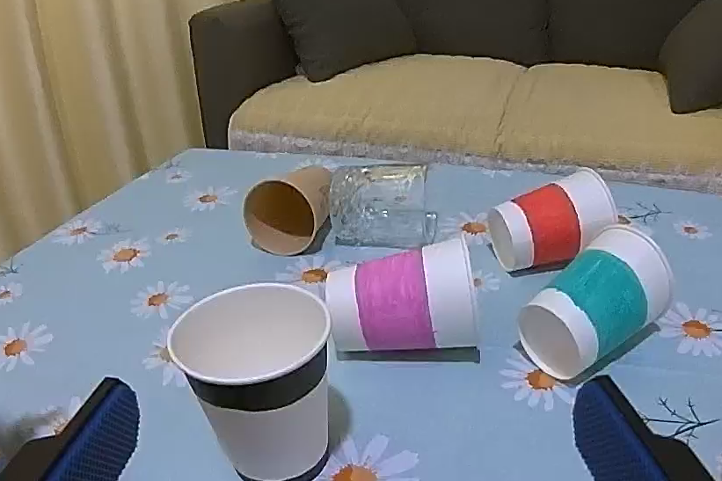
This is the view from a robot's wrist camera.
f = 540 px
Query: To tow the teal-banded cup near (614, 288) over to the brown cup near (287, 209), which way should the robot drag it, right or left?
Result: left
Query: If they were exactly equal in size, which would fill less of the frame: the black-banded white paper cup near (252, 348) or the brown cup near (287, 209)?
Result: the brown cup
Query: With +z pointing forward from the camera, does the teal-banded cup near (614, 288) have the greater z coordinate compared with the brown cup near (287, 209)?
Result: no
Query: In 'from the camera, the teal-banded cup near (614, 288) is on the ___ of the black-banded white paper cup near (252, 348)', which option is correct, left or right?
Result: right
